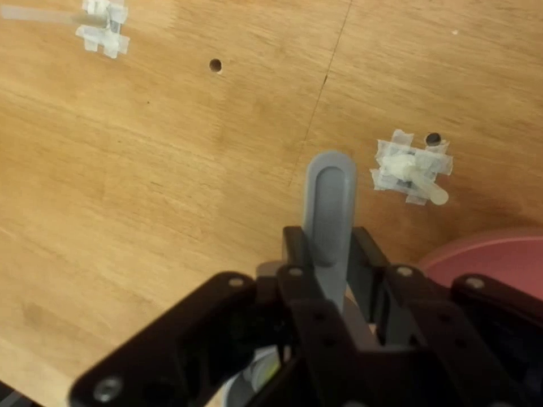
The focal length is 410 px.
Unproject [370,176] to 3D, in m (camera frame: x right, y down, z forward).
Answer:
(0.068, -0.019, 0.292)

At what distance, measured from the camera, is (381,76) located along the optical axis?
27.1cm

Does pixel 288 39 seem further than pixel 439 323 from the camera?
Yes

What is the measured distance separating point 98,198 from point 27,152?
0.082m

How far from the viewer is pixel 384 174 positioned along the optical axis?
28.9 centimetres

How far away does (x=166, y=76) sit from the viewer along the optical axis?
31.3 cm

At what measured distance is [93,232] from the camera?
1.244 ft

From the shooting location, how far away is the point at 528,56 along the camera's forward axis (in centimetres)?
24.7

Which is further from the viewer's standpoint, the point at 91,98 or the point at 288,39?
the point at 91,98

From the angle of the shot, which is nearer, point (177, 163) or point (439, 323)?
point (439, 323)

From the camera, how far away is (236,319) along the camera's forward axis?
114mm

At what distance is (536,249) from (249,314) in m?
0.224

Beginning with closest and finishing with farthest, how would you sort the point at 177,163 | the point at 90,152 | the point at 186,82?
the point at 186,82 → the point at 177,163 → the point at 90,152

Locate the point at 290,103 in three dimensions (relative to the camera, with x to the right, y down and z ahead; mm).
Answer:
(13, -70, 292)

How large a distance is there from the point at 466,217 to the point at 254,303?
21.2 cm

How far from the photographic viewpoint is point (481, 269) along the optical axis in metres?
0.276

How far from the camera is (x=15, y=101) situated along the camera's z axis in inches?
14.20

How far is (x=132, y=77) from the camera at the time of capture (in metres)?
0.321

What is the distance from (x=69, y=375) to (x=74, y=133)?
0.278 meters

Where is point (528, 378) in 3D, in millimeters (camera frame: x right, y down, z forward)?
(66, 45, 111)

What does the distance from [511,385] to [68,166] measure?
372 mm

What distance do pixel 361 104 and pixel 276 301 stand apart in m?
0.193

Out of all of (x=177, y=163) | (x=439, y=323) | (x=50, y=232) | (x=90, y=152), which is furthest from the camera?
(x=50, y=232)
